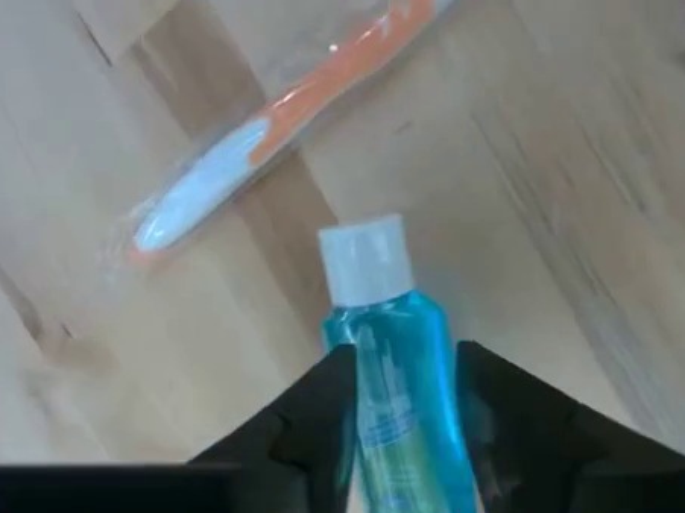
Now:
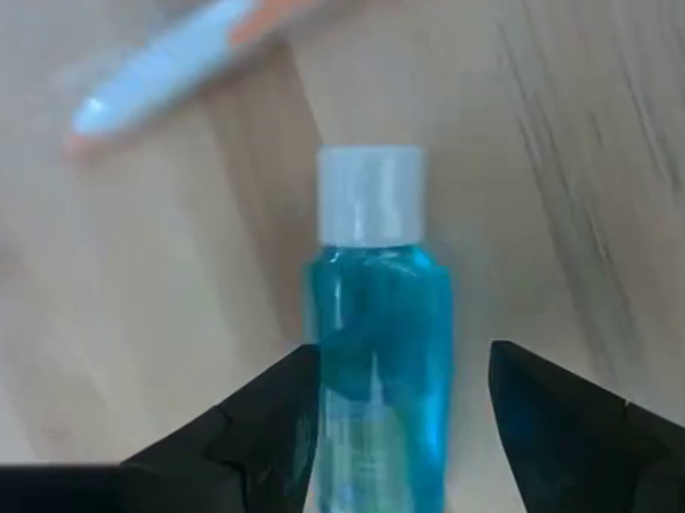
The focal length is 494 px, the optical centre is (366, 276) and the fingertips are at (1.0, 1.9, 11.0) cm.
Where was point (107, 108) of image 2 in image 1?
[160, 228]
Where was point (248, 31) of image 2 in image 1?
[263, 151]
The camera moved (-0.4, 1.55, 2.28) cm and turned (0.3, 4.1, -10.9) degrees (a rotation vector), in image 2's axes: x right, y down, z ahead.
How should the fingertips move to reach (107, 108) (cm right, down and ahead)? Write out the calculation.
In image 1: (160, 228)
Lens distortion: small
With the camera's turn undone = (160, 228) rotated by (-0.3, -4.1, 10.9) degrees = (131, 186)
Parallax in y = 186 - 108 = 78 px
Pixels from centre = 186 - 276 = -90 px
Depth = (focal length × move down - pixels from centre × move ahead) / parallax = (494 × 1.55 - (-90) × 2.28) / 78 = (765.7 - (-205.2)) / 78 = 970.9 / 78 = 12.4 cm
Right of the camera = (x - centre x) × depth / focal length = (107 - 366) × 12.4 / 494 = -6.5 cm
Down from the camera = (y - centre y) × depth / focal length = (108 - 276) × 12.4 / 494 = -4.2 cm
Offset = (right, down, depth) - fingertips = (-6.5, -4.2, 12.4) - (1.0, 1.9, 11.0) = (-7.5, -6.1, 1.4) cm
Would the fingertips close on that exact spot? no
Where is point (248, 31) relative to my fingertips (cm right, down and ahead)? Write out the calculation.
In image 1: (263, 151)
Lens distortion: small
With the camera's turn undone = (263, 151) rotated by (-0.3, -4.1, 10.9) degrees = (252, 131)
Parallax in y = 131 - 31 = 100 px
Pixels from centre = 131 - 276 = -145 px
Depth = (focal length × move down - pixels from centre × move ahead) / parallax = (494 × 1.55 - (-145) × 2.28) / 100 = (765.7 - (-330.6)) / 100 = 1096.3 / 100 = 11.0 cm
Right of the camera = (x - centre x) × depth / focal length = (248 - 366) × 11.0 / 494 = -2.6 cm
Down from the camera = (y - centre y) × depth / focal length = (31 - 276) × 11.0 / 494 = -5.5 cm
Offset = (right, down, depth) - fingertips = (-2.6, -5.5, 11.0) - (1.0, 1.9, 11.0) = (-3.6, -7.4, 0.0) cm
Would the fingertips close on that exact spot? no
